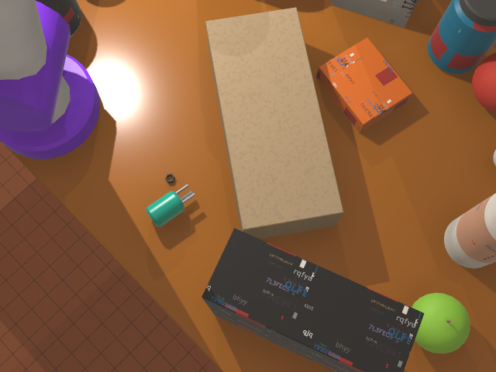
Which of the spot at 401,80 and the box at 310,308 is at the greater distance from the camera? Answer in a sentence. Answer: In this photo, of the spot at 401,80 and the box at 310,308, the more distant one is the spot at 401,80.
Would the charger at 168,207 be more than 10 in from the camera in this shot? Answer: Yes
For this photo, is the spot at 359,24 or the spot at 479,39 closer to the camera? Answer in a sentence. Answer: Of the spot at 359,24 and the spot at 479,39, nearest the camera position is the spot at 479,39.
